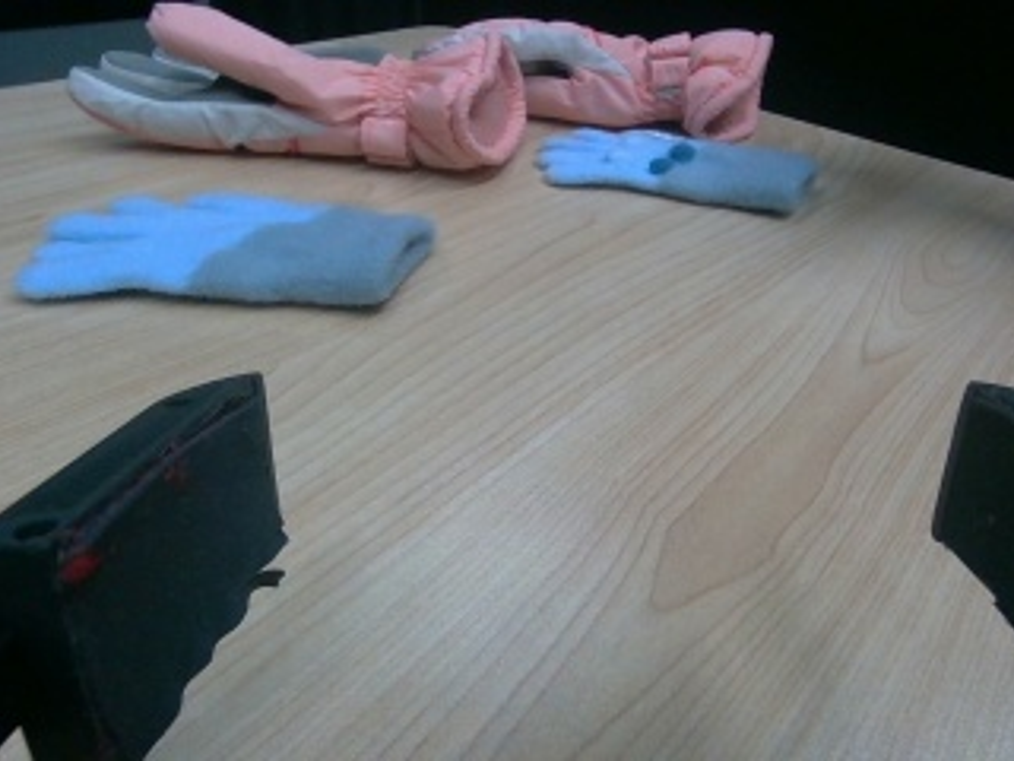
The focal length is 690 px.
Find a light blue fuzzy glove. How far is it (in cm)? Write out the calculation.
Pixel: (232, 245)
Endpoints: (43, 245), (426, 253)
Apparent span = √((426 - 43)² + (253 - 245)²) = 383 px
True span ≈ 13.6 cm
Depth = focal length · true span / apparent span = 690 · 13.6 / 383 = 24.5 cm
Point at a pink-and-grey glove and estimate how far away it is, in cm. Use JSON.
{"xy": [603, 80], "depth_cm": 38.0}
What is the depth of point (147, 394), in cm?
19.4
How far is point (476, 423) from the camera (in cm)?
19.3
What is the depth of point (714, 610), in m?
0.15
